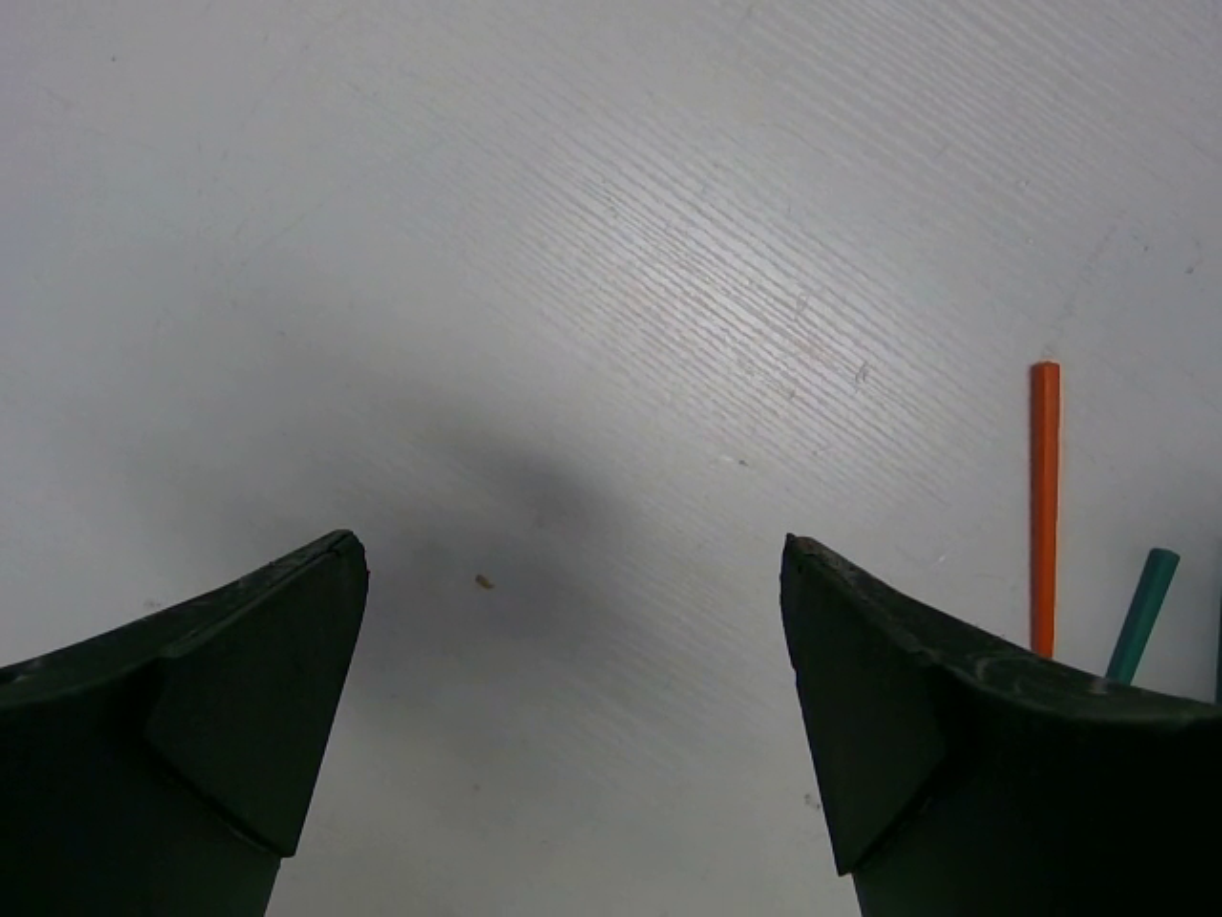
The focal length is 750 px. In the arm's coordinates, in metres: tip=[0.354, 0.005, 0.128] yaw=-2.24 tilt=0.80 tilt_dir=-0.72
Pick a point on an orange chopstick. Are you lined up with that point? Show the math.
Orange chopstick: pixel (1045, 373)
Going straight down, the gripper lands at: (564, 485)
Error right in the image ~ 0.166 m
Error up in the image ~ 0.041 m
Image right, in the arm's axes = (cos(yaw), sin(yaw)) = (cos(-2.24), sin(-2.24)) = (-0.620, -0.784)
Image up, in the arm's axes = (-sin(yaw), cos(yaw)) = (0.784, -0.620)
Move = error right * image right + error up * image up = 0.166 * (-0.620, -0.784) + 0.041 * (0.784, -0.620) = (-0.071, -0.156) m
Target = tip + move = (0.354, 0.005) + (-0.071, -0.156) = (0.283, -0.151) m
Length of the move = sqrt((-0.071)**2 + (-0.156)**2) = 0.171 m
Lined up (within 0.02 m)? 0.171 >= 0.02, so no
